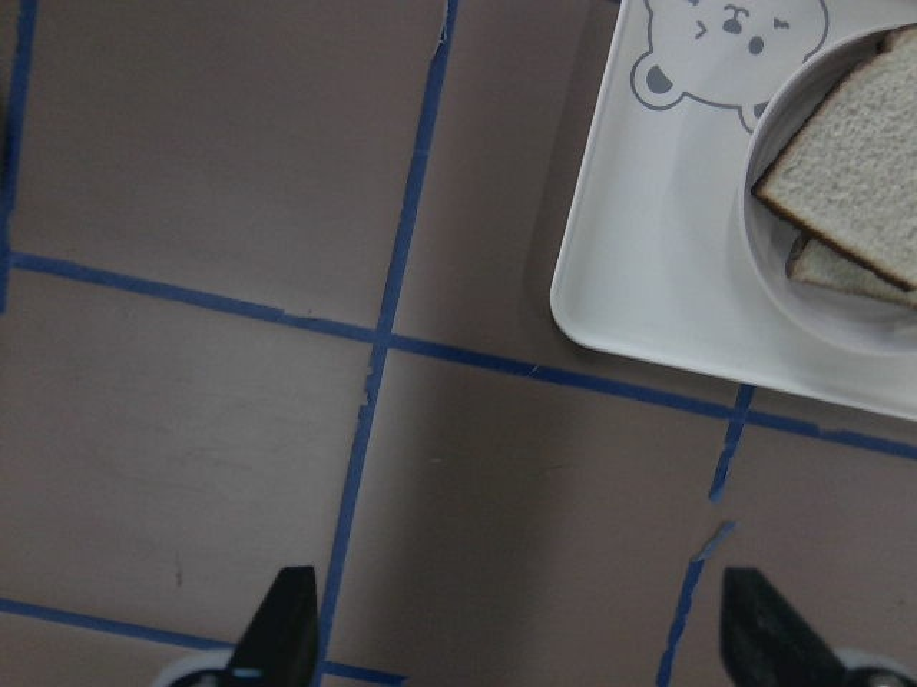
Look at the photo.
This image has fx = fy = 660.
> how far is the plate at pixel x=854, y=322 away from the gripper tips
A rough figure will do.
approx. 14 inches
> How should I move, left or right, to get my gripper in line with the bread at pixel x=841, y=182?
right
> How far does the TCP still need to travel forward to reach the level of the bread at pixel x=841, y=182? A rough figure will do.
approx. 9 inches
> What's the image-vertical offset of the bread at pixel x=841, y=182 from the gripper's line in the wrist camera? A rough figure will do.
5 inches up
